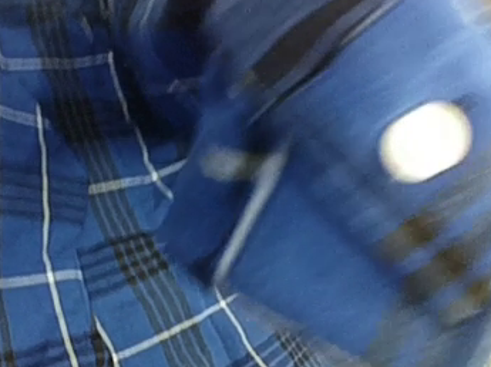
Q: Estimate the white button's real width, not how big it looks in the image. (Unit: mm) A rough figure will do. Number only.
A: 13
